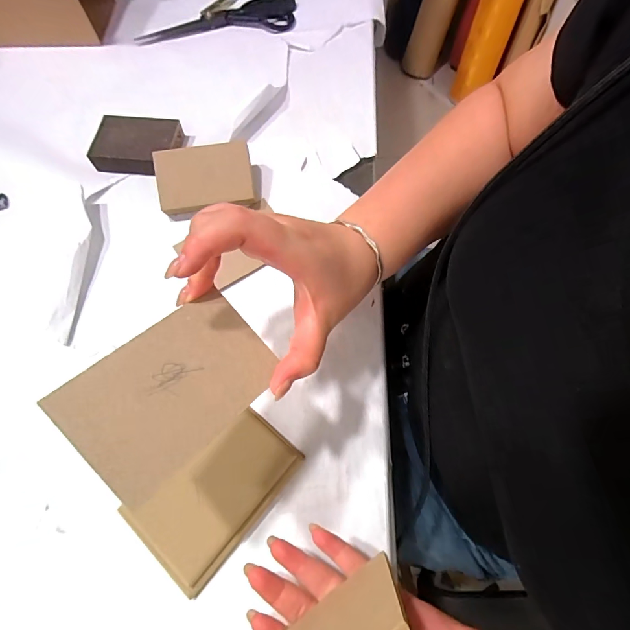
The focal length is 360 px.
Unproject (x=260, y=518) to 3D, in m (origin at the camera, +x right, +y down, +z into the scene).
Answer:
(-0.045, 0.171, 0.303)

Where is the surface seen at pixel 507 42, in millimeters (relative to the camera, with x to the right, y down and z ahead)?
(693, -983, 1302)

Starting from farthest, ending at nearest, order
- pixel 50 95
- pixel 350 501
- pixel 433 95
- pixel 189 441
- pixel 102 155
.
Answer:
pixel 433 95, pixel 50 95, pixel 102 155, pixel 350 501, pixel 189 441

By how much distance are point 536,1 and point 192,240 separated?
5.513 feet

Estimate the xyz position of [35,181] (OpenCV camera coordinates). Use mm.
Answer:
(-344, -164, 443)

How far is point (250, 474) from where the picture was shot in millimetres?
300

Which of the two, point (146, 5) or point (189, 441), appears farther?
point (146, 5)

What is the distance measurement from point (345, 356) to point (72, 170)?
414 mm

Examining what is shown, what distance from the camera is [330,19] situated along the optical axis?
596mm

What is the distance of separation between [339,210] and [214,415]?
303mm

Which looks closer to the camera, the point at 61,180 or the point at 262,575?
the point at 262,575

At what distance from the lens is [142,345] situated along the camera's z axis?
0.214m

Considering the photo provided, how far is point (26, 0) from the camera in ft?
1.590

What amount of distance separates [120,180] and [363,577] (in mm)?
483

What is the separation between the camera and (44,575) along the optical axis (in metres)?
0.299

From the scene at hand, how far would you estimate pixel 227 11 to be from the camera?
55.0 cm

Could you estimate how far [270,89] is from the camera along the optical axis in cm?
46.4

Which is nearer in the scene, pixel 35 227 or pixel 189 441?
pixel 189 441

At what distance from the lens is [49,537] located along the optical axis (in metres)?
0.307

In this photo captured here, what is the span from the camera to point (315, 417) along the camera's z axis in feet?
1.111

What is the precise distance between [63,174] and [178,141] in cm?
14.9

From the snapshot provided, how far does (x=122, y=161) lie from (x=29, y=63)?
29.3 cm

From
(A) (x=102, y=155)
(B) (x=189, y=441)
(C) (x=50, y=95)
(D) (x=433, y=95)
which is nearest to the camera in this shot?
(B) (x=189, y=441)
